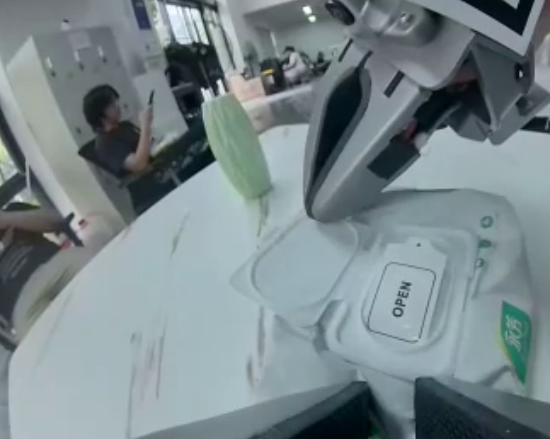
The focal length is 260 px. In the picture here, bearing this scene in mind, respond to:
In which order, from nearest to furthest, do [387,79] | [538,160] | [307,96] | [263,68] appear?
[387,79] < [538,160] < [307,96] < [263,68]

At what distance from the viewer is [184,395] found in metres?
0.155

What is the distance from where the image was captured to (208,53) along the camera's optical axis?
13.400 ft

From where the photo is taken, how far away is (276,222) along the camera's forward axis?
280 mm

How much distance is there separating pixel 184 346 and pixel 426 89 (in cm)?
22.2

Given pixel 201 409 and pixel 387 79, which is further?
pixel 201 409

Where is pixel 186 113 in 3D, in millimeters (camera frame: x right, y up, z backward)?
(-1313, 1489, -3837)

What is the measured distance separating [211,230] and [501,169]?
1.113ft

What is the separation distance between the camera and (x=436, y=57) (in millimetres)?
84

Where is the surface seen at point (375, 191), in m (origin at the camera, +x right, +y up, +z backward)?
(0.055, 0.017, -0.137)

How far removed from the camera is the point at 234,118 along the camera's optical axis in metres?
0.298

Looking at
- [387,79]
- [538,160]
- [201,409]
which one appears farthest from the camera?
[538,160]

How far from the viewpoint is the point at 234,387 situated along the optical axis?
0.477 feet

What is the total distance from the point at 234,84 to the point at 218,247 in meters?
6.410

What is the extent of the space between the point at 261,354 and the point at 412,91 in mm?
168

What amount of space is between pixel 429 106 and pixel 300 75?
24.125 ft

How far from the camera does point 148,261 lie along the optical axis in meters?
0.328

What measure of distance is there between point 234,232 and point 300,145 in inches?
9.62

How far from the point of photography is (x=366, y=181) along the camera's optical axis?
0.435ft

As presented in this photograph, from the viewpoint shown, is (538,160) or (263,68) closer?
(538,160)

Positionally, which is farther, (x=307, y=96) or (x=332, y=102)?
(x=307, y=96)

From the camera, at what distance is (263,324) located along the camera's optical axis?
0.176m

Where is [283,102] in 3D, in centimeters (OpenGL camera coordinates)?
(5.1, 193.6, -433.6)
